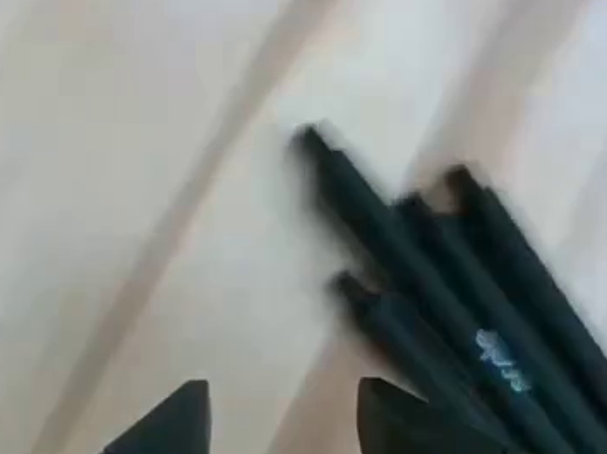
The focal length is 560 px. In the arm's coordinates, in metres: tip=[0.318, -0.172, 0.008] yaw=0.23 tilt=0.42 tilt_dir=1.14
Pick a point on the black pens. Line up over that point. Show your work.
Black pens: pixel (480, 357)
Where the gripper would land: (258, 386)
Gap right in the picture ≈ 0.050 m
Gap up in the picture ≈ 0.006 m
Picture right, in the arm's axes = (cos(yaw), sin(yaw)) = (cos(0.23), sin(0.23)) = (0.974, 0.228)
Picture up, in the arm's axes = (-sin(yaw), cos(yaw)) = (-0.228, 0.974)
Move = gap right × picture right + gap up × picture up = 0.050 × (0.974, 0.228) + 0.006 × (-0.228, 0.974) = (0.047, 0.017) m
New position = tip + move = (0.318, -0.172) + (0.047, 0.017) = (0.365, -0.155) m
Distance to move = √(0.047² + 0.017²) = 0.050 m
Lined up to begin with (within 0.02 m)? 0.050 ≥ 0.02, so no
